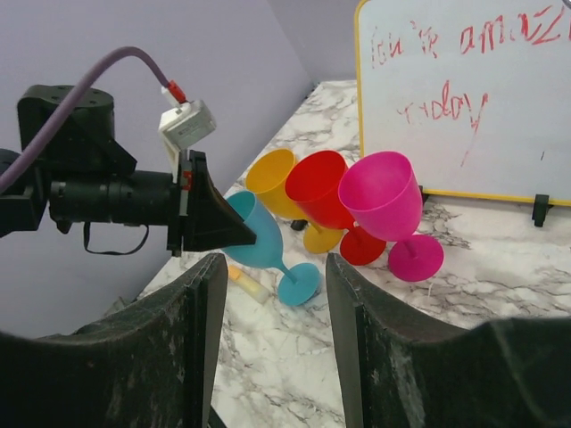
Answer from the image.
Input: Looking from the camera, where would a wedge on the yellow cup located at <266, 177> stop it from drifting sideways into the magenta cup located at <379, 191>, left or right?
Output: Right.
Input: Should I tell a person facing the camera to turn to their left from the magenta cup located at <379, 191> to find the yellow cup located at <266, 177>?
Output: No.
